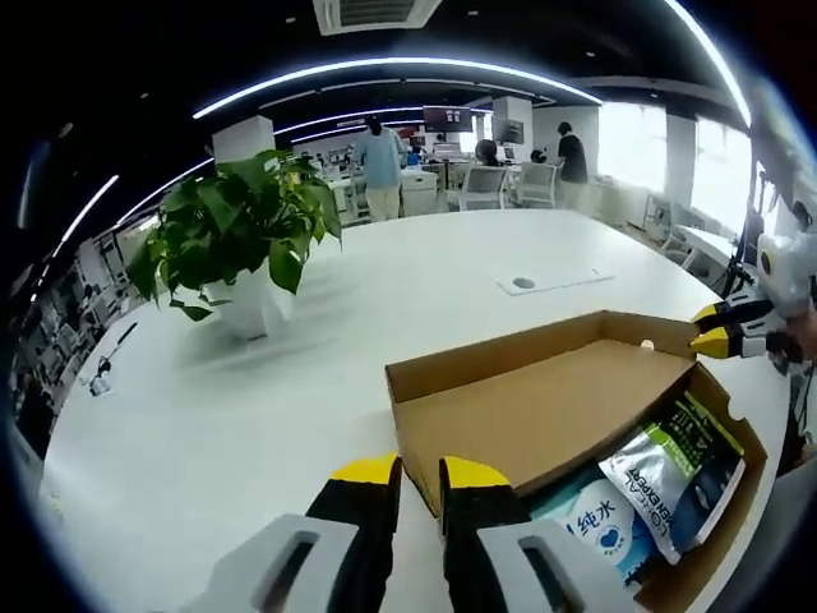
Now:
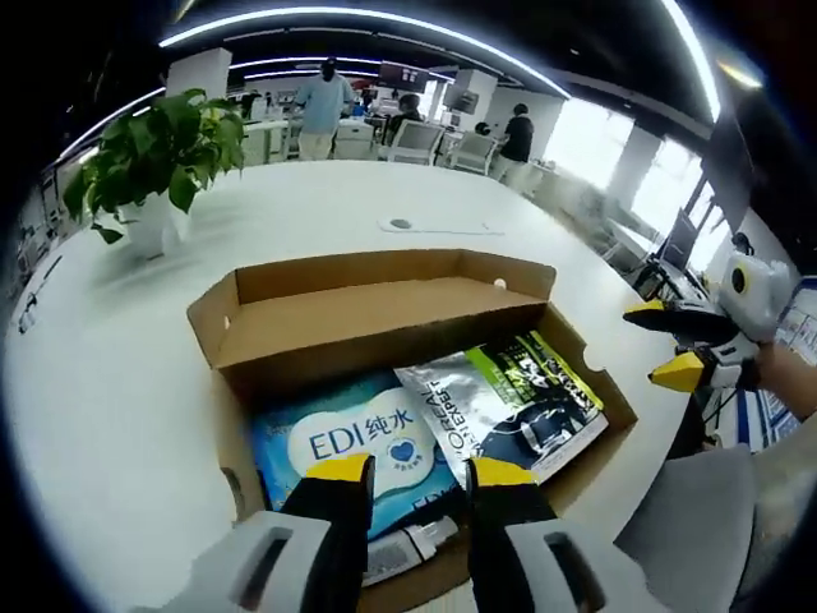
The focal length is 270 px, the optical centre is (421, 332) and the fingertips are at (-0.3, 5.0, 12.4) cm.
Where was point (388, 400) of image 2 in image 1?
[592, 494]
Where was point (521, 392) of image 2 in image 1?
[691, 458]
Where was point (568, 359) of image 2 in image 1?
[716, 414]
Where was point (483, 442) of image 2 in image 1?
[674, 514]
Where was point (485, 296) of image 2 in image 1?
[642, 364]
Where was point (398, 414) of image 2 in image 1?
[603, 505]
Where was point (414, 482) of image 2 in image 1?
[618, 561]
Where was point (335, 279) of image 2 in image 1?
[498, 365]
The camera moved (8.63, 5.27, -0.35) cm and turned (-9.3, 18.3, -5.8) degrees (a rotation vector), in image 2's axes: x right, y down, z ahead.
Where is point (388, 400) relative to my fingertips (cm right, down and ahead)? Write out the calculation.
Match in image 1: (592, 494)
Lens distortion: too large to triangulate
Depth ~ 19.3 cm
Right of the camera = (x - centre x) * depth / focal length = (388 - 421) * 19.3 / 270 = -2.4 cm
Down from the camera = (y - centre y) * depth / focal length = (400 - 332) * 19.3 / 270 = 4.9 cm
Offset = (right, down, depth) - fingertips = (-2.4, 4.9, 19.3) - (-0.3, 5.0, 12.4) = (-2.1, -0.1, 6.9) cm
Between the fingers? no
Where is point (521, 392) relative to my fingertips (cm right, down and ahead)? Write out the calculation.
Match in image 1: (691, 458)
Lens distortion: too large to triangulate
Depth ~ 20.0 cm
Right of the camera ~ 8.0 cm
Down from the camera ~ 4.8 cm
Offset = (right, down, depth) - fingertips = (8.0, 4.8, 20.0) - (-0.3, 5.0, 12.4) = (8.3, -0.2, 7.6) cm
Between the fingers? no
